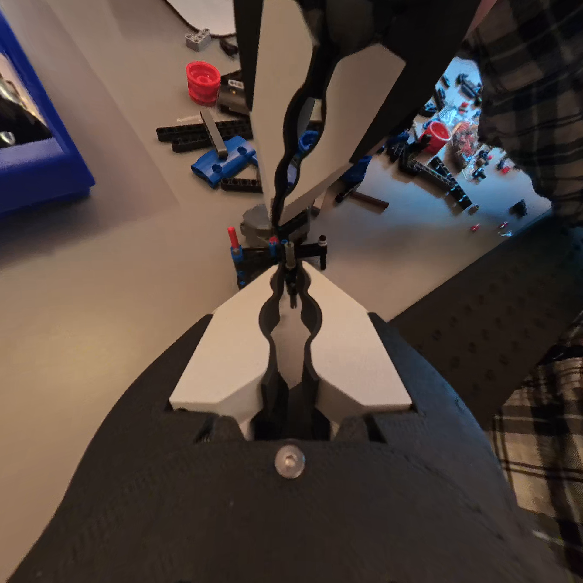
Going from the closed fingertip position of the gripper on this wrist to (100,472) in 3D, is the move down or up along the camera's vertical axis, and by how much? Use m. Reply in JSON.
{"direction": "down", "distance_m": 0.053}

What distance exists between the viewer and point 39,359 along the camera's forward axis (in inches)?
5.64

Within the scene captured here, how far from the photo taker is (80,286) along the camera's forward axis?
0.16 metres

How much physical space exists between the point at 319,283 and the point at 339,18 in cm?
11.4

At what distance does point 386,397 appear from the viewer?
0.07 m

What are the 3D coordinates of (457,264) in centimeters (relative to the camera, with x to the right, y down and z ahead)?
(17.1, -2.8, 25.2)

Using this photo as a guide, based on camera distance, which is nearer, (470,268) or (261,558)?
(261,558)

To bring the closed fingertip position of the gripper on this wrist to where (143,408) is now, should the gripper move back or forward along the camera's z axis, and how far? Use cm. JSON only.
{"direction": "back", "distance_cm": 8.9}

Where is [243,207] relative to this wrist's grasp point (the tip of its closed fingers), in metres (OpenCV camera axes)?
(-0.041, -0.058, 0.061)

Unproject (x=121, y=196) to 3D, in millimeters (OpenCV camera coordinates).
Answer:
(-131, -74, 189)

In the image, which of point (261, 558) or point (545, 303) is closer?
point (261, 558)

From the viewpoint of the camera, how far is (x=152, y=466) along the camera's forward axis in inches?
1.91

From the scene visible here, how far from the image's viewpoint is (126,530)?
4.1 cm

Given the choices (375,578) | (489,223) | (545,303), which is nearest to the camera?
(375,578)

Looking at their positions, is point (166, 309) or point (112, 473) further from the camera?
point (166, 309)

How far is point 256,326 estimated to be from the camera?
0.09m

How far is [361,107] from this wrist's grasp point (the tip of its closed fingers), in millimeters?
84

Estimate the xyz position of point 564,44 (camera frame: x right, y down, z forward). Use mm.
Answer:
(160, -144, 143)

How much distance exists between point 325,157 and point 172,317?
0.14 m

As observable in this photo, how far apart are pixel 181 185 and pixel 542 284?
0.35 m

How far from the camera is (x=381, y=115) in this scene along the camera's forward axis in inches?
4.18

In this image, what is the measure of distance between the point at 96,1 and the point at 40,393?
1.227 ft

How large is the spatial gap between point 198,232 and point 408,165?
238mm

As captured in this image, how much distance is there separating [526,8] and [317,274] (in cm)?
19.6

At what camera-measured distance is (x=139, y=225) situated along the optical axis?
0.606 feet

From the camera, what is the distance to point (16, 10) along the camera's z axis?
221 millimetres

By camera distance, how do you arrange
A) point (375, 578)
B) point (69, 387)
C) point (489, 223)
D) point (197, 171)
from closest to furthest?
point (375, 578), point (69, 387), point (197, 171), point (489, 223)
